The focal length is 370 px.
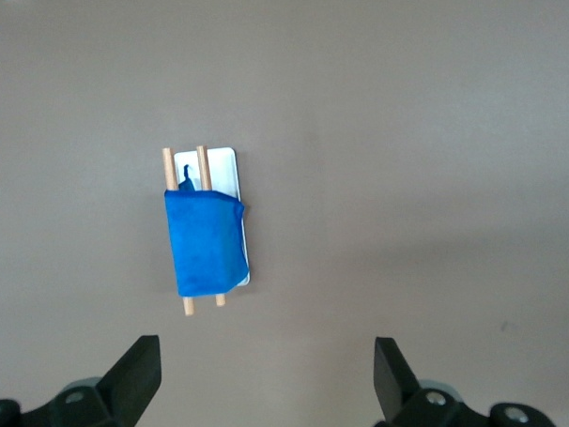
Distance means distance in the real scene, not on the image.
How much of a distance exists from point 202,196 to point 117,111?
10.13 inches

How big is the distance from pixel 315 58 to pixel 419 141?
224mm

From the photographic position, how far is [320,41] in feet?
1.998

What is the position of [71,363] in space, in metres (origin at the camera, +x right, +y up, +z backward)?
(-0.402, -0.284, -0.682)

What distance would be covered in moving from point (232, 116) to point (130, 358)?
0.543 metres

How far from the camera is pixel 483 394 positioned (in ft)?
2.133

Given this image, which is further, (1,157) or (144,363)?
(1,157)

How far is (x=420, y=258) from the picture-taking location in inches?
24.93

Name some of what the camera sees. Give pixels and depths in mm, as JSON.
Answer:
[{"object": "towel", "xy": [205, 245], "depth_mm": 532}, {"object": "tray", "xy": [223, 165], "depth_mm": 628}]

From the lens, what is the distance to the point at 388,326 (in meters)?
0.647

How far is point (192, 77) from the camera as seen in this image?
0.624m

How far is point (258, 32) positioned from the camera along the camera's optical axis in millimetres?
612

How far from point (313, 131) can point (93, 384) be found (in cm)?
55.1

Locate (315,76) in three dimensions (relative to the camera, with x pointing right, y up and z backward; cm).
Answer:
(5.3, 23.0, -61.4)

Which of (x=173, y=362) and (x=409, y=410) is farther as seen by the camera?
(x=173, y=362)

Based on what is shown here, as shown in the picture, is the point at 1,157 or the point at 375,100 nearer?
the point at 375,100

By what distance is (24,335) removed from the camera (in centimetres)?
68.0

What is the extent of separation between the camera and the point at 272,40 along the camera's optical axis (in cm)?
61.2
